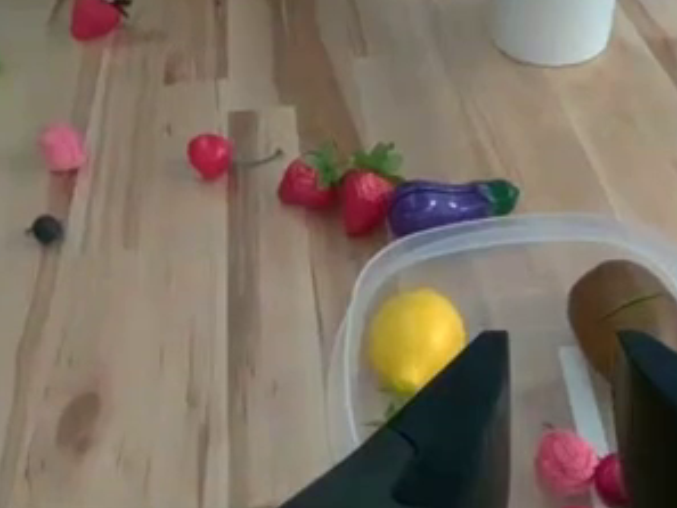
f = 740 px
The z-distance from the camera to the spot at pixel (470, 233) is 384 mm.
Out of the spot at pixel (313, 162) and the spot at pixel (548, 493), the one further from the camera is the spot at pixel (313, 162).
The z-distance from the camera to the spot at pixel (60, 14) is 627 mm.
